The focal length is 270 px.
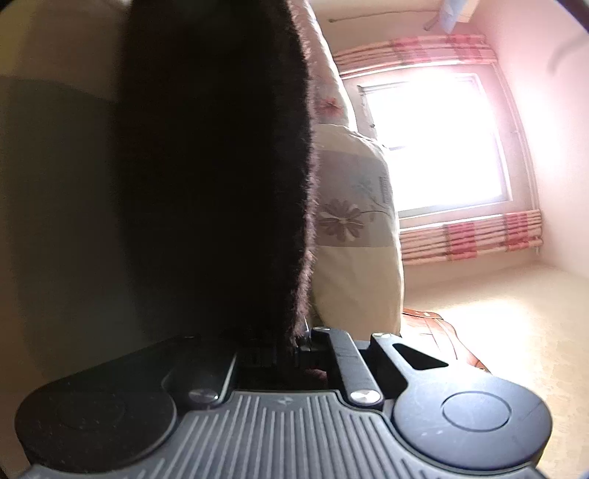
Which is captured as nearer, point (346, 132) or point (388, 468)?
point (388, 468)

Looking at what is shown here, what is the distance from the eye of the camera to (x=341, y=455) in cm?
4.2

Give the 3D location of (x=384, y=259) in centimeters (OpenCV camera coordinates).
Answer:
(26.8, 0.6, 71.2)

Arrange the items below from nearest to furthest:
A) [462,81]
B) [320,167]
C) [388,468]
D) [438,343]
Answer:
[388,468]
[320,167]
[438,343]
[462,81]

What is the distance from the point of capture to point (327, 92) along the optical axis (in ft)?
2.68

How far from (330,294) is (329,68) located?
0.78m

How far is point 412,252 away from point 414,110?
142.2cm

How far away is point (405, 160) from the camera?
2391 millimetres

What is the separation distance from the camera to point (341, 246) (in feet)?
2.21

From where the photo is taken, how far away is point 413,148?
2330mm

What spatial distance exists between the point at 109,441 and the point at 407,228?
8.886 feet

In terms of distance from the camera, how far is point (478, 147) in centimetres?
209.4

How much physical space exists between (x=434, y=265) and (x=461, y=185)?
0.86m

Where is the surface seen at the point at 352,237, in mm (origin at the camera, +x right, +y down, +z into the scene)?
(168, -52, 675)

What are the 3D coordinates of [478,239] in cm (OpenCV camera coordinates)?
(189.4, -18.1, 221.3)

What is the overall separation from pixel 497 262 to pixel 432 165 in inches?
47.26

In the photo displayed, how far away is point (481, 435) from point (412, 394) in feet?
0.07

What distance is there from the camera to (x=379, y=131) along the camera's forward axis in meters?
2.37

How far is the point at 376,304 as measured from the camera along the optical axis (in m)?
0.71

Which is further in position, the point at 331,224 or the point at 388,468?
the point at 331,224

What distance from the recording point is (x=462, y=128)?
2095mm

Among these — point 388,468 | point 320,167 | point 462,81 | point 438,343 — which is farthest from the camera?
point 462,81

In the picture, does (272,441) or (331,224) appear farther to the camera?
(331,224)
